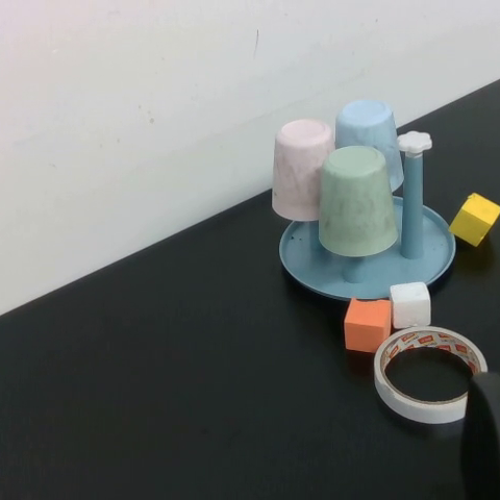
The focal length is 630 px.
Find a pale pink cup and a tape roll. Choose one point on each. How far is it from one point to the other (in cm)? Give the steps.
Pale pink cup: pixel (305, 141), depth ≈ 64.0 cm
Tape roll: pixel (428, 411), depth ≈ 51.9 cm
Gap in the image plane ≈ 26.1 cm
Depth gap = 64.0 - 51.9 = 12.1 cm
Total distance = √(gap in the image plane² + depth gap²) = √(26.1² + 12.1²) = 28.8 cm
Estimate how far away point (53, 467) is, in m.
0.51
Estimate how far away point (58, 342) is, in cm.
63.6
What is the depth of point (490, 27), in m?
1.01
